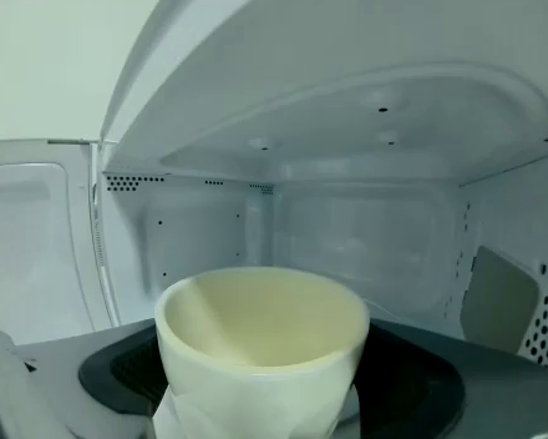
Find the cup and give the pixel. (264,323)
